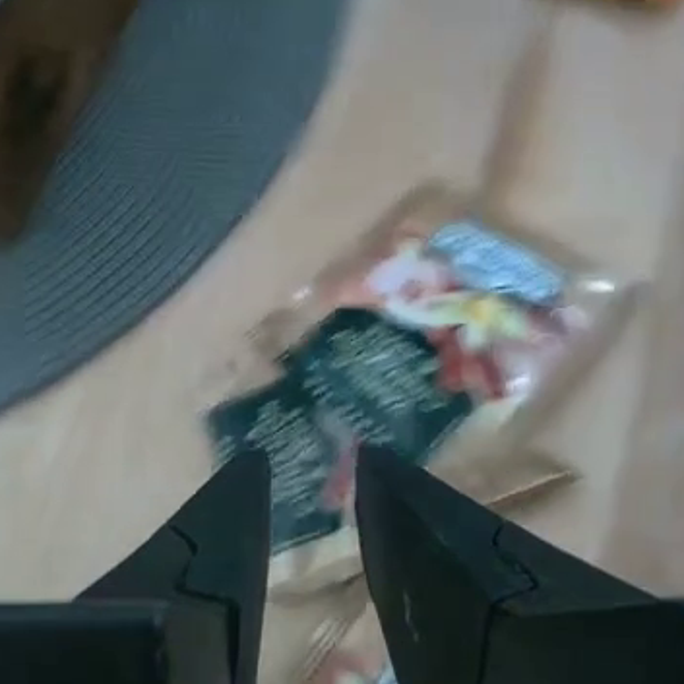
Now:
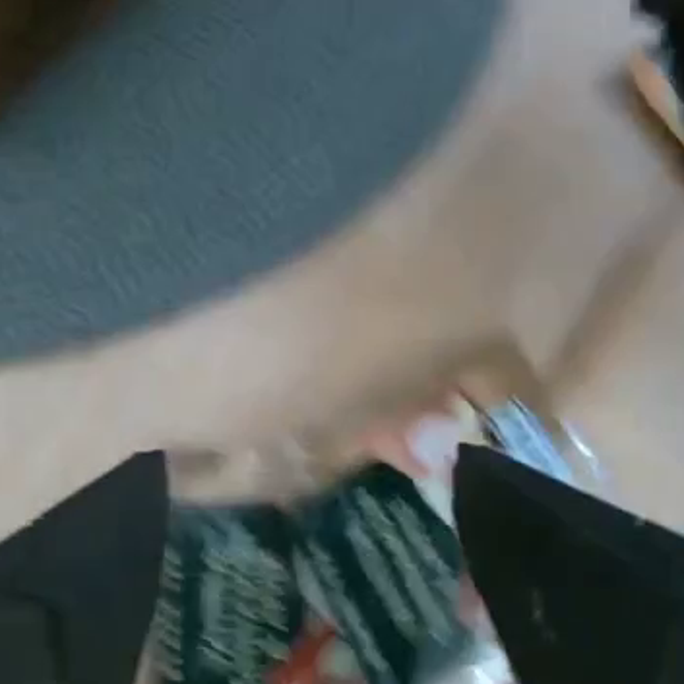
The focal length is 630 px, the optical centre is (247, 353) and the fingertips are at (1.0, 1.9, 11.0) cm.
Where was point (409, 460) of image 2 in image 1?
[370, 296]
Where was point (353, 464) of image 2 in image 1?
[325, 318]
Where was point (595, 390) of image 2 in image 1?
[532, 178]
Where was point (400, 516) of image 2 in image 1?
[370, 338]
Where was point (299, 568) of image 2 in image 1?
[313, 411]
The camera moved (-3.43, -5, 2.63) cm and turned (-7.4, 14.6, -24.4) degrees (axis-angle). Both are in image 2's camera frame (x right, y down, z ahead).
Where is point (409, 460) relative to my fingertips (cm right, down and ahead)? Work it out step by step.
In image 1: (370, 296)
Lens distortion: small
Corrected for the turn = (370, 296) rotated by (7.4, -14.6, 24.4) degrees = (243, 239)
Parallax in y = 239 - 460 = -221 px
Pixels from centre = 239 - 353 = -114 px
Depth = (focal length * move down - pixels from centre * move ahead) / parallax = (630 * (-5) - (-114) * 2.63) / (-221) = (-3150 - (-299.82)) / (-221) = -2850.18 / (-221) = 12.9 cm
Right of the camera = (x - centre x) * depth / focal length = (409 - 247) * 12.9 / 630 = 3.3 cm
Down from the camera = (y - centre y) * depth / focal length = (460 - 353) * 12.9 / 630 = 2.2 cm
From the fingertips = (right, down, depth) - fingertips = (3.3, 2.2, 12.9) - (1.0, 1.9, 11.0) = (2.3, 0.3, 1.9) cm
Between the fingers? no
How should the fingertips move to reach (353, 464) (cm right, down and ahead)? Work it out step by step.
In image 1: (325, 318)
Lens distortion: small
Corrected for the turn = (325, 318) rotated by (7.4, -14.6, 24.4) degrees = (193, 239)
Parallax in y = 239 - 464 = -225 px
Pixels from centre = 239 - 353 = -114 px
Depth = (focal length * move down - pixels from centre * move ahead) / parallax = (630 * (-5) - (-114) * 2.63) / (-225) = (-3150 - (-299.82)) / (-225) = -2850.18 / (-225) = 12.7 cm
Right of the camera = (x - centre x) * depth / focal length = (353 - 247) * 12.7 / 630 = 2.1 cm
Down from the camera = (y - centre y) * depth / focal length = (464 - 353) * 12.7 / 630 = 2.2 cm
From the fingertips = (right, down, depth) - fingertips = (2.1, 2.2, 12.7) - (1.0, 1.9, 11.0) = (1.1, 0.3, 1.7) cm
Between the fingers? no
